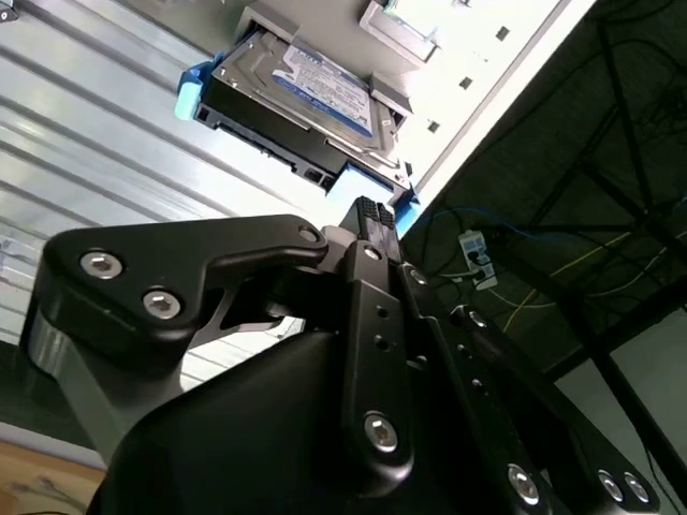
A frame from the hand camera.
Say which is nearer to the lens: the pale grey holder plate at (472, 64) or the disk at (307, 87). Reply in plain English.

When the pale grey holder plate at (472, 64) and the disk at (307, 87) are compared by distance to the camera, the closer is the disk.

How far away does the point at (515, 227) sit from the point where this was shot? Reply in plain English.

The point at (515, 227) has a depth from the camera of 130.1 centimetres.

Along the viewing direction, how far away is the point at (584, 227)? Reply in plain English.

The distance between the camera and the point at (584, 227) comes out to 103.4 centimetres.

Give me the depth of the point at (626, 20). Reply in plain English.

Judging by eye, the point at (626, 20) is 100.8 centimetres from the camera.

Estimate the real-world distance between the pale grey holder plate at (472, 64) and the point at (515, 227). Reply in plain English.

In the real scene, the pale grey holder plate at (472, 64) and the point at (515, 227) are separated by 108.3 centimetres, point to point.

